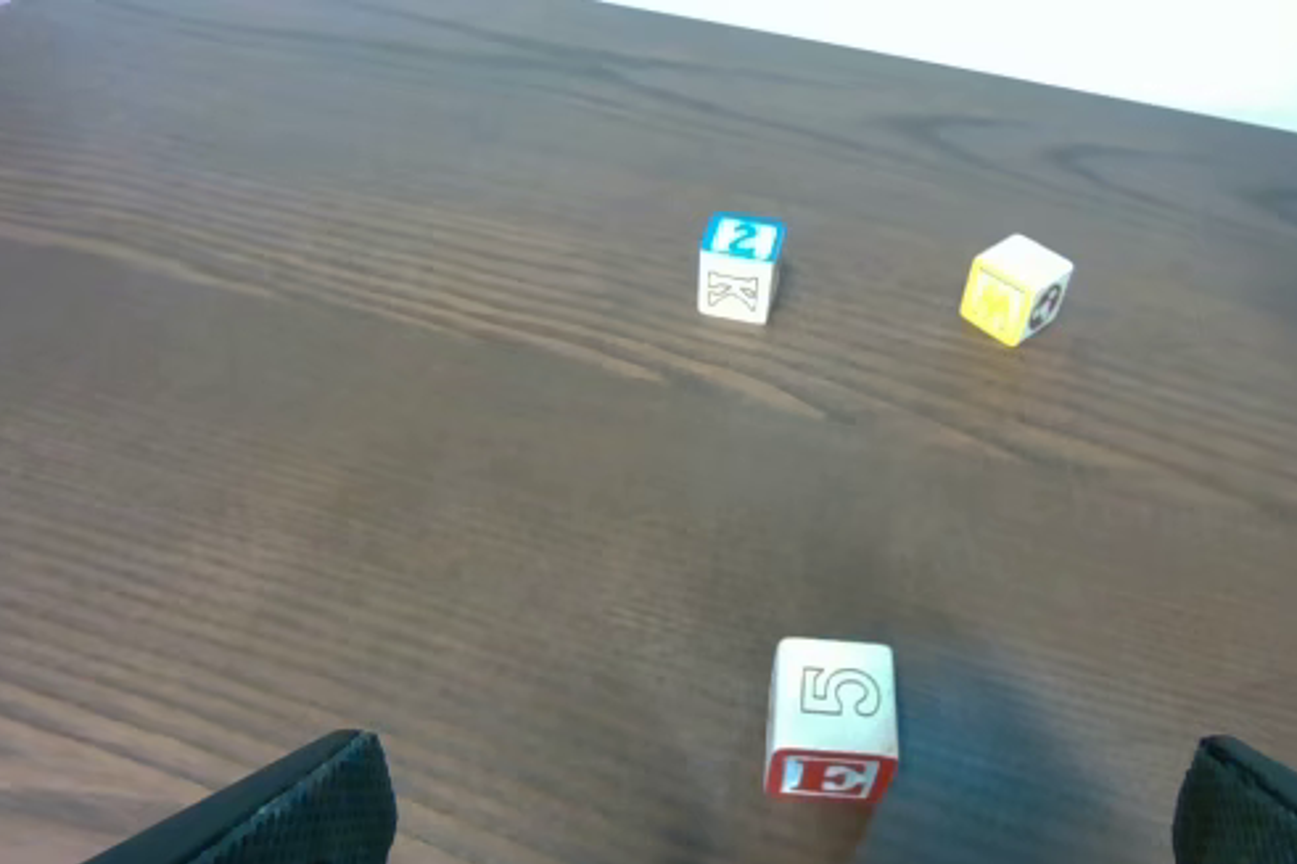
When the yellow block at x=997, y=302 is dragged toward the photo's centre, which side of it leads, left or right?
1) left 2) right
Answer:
1
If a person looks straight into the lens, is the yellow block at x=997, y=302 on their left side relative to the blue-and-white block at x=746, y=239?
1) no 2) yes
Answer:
2
